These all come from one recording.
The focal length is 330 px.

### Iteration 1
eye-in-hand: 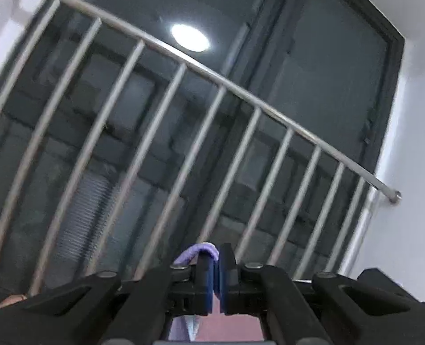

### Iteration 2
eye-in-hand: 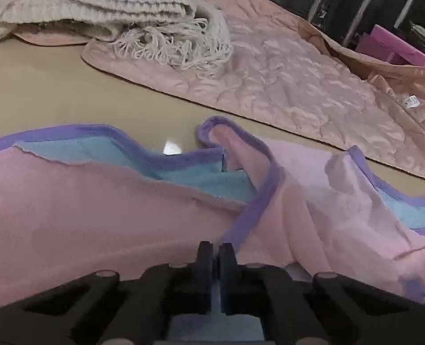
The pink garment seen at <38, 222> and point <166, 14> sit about 10.6 inches from each other.
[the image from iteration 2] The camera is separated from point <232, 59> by 16.7 inches.
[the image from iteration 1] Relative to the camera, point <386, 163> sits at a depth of 53.1 inches.
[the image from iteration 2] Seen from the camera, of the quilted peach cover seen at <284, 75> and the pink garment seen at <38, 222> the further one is the quilted peach cover.
